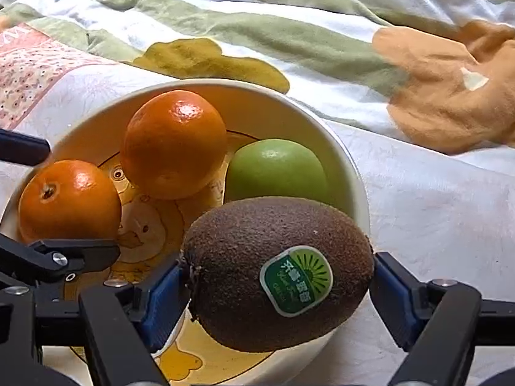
Q1. Depth reading at the brown kiwi in inches? Digits only.
A1. 4.4

Q2. How far is it from the mandarin at (176, 142) over to the brown kiwi at (261, 294) in inches? Digits only.
A2. 5.1

Q3. 1 inch wide hole, the mandarin at (176, 142) pass or not
A3. No

Q4. Let's figure out how wide the brown kiwi is. I need it in inches. Digits only.
A4. 2.0

